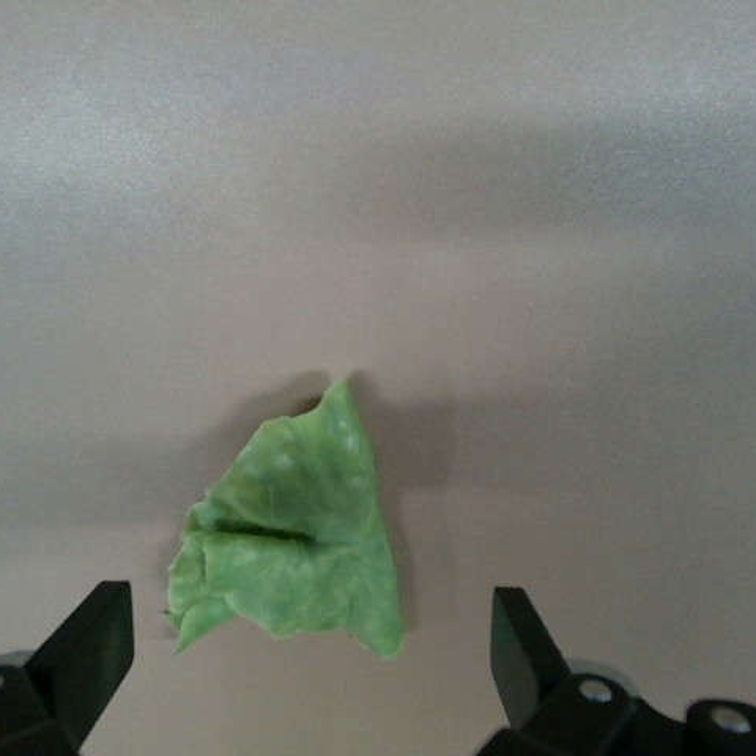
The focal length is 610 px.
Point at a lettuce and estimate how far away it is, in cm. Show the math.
Pixel: (290, 544)
Edges: (186, 518), (383, 518)
Span in pixels = 383 - 186 = 197 px
True span ≈ 7.6 cm
Depth = focal length × true span / span in pixels = 610 × 7.6 / 197 = 23.5 cm
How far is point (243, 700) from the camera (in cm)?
27.0
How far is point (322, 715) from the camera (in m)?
0.27
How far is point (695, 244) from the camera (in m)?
0.20
